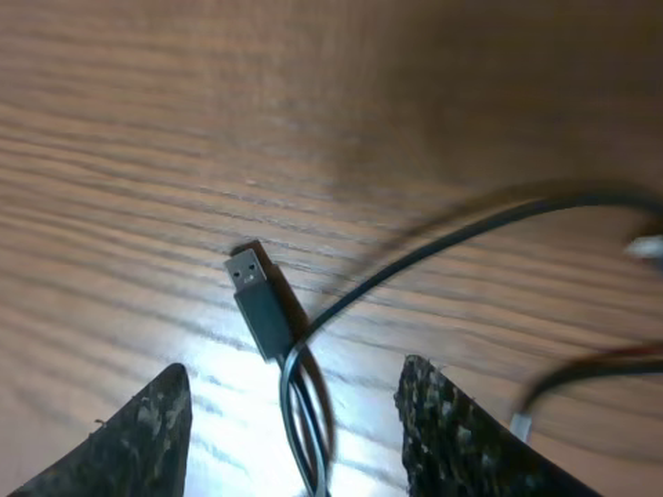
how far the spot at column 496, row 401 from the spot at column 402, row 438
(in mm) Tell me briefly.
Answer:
Looks like 36 mm.
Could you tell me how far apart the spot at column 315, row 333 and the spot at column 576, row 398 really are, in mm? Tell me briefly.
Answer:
They're about 91 mm apart.
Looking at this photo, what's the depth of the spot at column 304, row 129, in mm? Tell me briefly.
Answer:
Roughly 152 mm.
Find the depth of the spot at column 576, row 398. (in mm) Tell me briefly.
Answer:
About 161 mm.
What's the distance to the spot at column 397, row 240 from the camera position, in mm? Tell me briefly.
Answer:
Roughly 156 mm.
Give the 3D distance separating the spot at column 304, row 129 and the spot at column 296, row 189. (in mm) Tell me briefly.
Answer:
I get 21 mm.
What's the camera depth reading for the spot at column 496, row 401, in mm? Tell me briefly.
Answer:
I'd say 164 mm.
